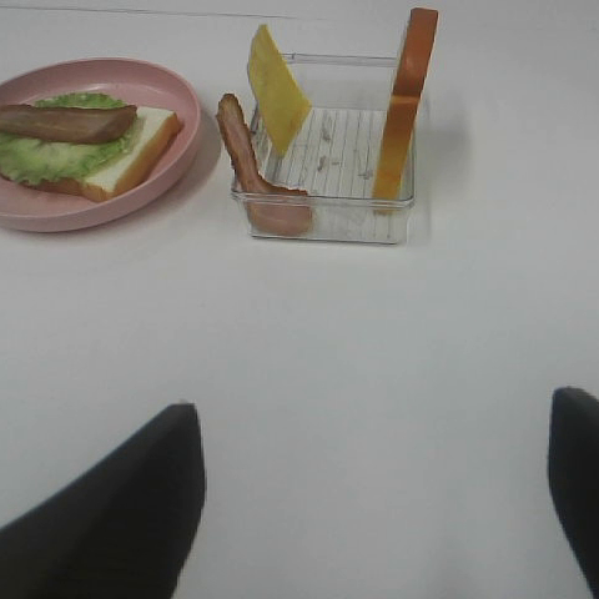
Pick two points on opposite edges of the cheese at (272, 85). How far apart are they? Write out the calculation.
Real size ≈ 8.5 cm
Edge pixels: (252, 44), (296, 133)
Apparent size = √((296 - 252)² + (133 - 44)²) = 99 px
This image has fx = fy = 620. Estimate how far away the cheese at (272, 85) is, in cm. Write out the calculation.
Depth = focal length × real size / apparent size = 620 × 8.5 / 99 = 53.2 cm
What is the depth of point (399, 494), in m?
0.352
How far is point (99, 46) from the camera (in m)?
0.648
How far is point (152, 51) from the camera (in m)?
0.644
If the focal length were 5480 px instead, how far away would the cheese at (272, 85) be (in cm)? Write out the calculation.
Depth = focal length × real size / apparent size = 5480 × 8.5 / 99 = 470.5 cm
